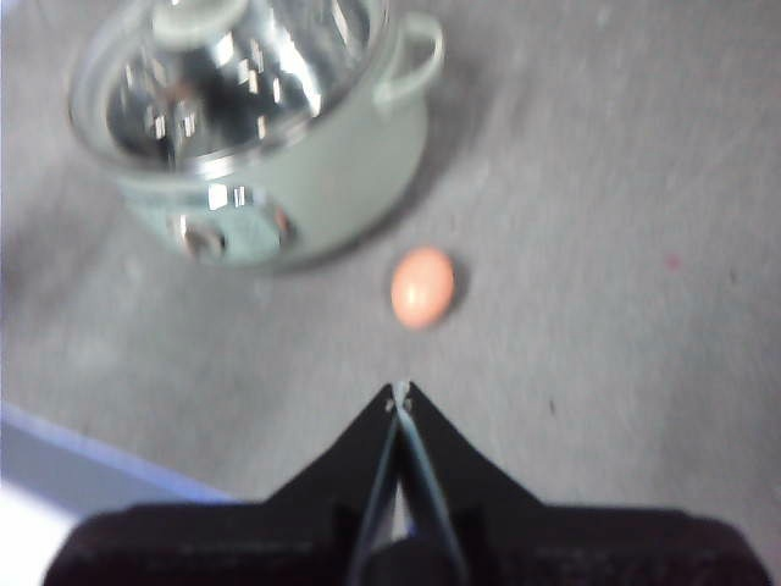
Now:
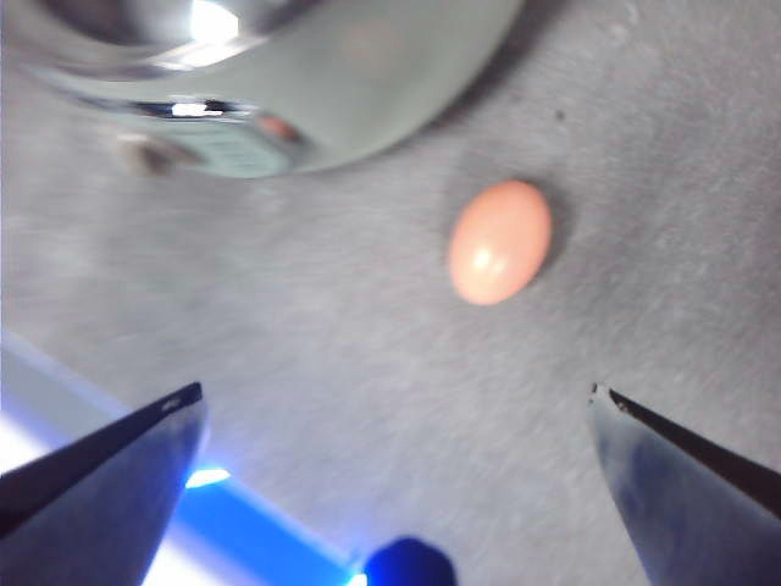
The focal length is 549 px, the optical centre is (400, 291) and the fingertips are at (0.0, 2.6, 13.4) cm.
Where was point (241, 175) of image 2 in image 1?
[248, 259]
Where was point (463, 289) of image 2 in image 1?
[402, 320]
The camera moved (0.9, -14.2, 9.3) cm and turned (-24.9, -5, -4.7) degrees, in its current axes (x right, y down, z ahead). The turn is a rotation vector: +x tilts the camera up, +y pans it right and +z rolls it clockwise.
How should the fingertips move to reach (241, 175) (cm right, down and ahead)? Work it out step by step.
Same point in image 1: (248, 259)
Lens distortion: small
Without the rotation = (248, 259) rotated by (24.9, 5, 4.7) degrees = (296, -13)
Parallax in y = -13 − 175 = -188 px
Pixels from centre = -13 − 291 = -304 px
Depth = (focal length × move down − pixels from centre × move ahead) / parallax = (549 × (-14.2) − (-304) × 9.3) / (-188) = (-7795.8 − (-2827.2)) / (-188) = -4968.6 / (-188) = 26.4 cm
Right of the camera = (x − centre x) × depth / focal length = (241 − 400) × 26.4 / 549 = -7.6 cm
Down from the camera = (y − centre y) × depth / focal length = (175 − 291) × 26.4 / 549 = -5.6 cm
From the fingertips = (right, down, depth) − fingertips = (-7.6, -5.6, 26.4) − (0.0, 2.6, 13.4) = (-7.6, -8.2, 13.0) cm
Would the fingertips close on that exact spot? no
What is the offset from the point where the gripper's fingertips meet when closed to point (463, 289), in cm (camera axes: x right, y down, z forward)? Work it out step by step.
Same point in image 1: (402, 320)
Lens distortion: small
Without the rotation = (402, 320) rotated by (24.9, 5, 4.7) degrees = (461, 72)
Parallax in y = 72 − 289 = -217 px
Pixels from centre = 72 − 291 = -219 px
Depth = (focal length × move down − pixels from centre × move ahead) / parallax = (549 × (-14.2) − (-219) × 9.3) / (-217) = (-7795.8 − (-2036.7)) / (-217) = -5759.1 / (-217) = 26.5 cm
Right of the camera = (x − centre x) × depth / focal length = (463 − 400) × 26.5 / 549 = 3.0 cm
Down from the camera = (y − centre y) × depth / focal length = (289 − 291) × 26.5 / 549 = -0.1 cm
From the fingertips = (right, down, depth) − fingertips = (3.0, -0.1, 26.5) − (0.0, 2.6, 13.4) = (3.0, -2.7, 13.1) cm
Would the fingertips close on that exact spot? no
